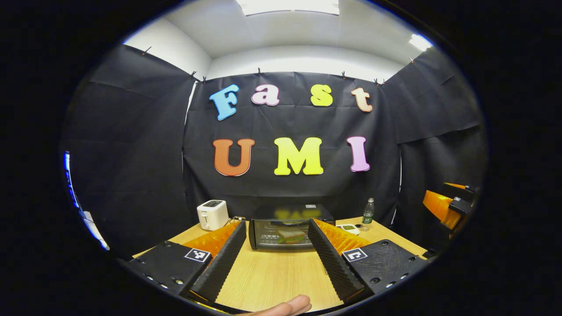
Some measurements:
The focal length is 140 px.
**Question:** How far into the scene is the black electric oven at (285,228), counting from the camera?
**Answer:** About 475 mm from the camera.

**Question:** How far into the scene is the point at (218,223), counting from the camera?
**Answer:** About 617 mm from the camera.

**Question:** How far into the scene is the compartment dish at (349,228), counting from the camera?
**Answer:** About 577 mm from the camera.

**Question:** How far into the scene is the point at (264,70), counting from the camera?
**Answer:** About 1013 mm from the camera.

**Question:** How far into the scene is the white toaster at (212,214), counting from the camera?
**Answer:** About 600 mm from the camera.

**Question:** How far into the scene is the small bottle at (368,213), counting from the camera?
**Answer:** About 538 mm from the camera.

